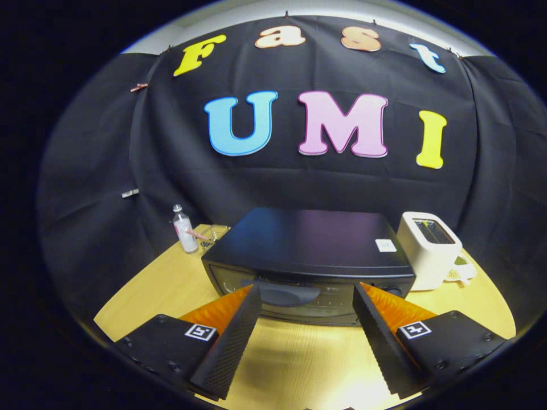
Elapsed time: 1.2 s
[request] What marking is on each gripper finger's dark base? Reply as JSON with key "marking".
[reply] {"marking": "black and white square tag"}
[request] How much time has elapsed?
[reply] 1.2 s
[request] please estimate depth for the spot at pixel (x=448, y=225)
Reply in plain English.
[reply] The spot at pixel (x=448, y=225) is at a depth of 0.664 metres.
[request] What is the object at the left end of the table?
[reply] A small bottle
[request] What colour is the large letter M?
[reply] Pink
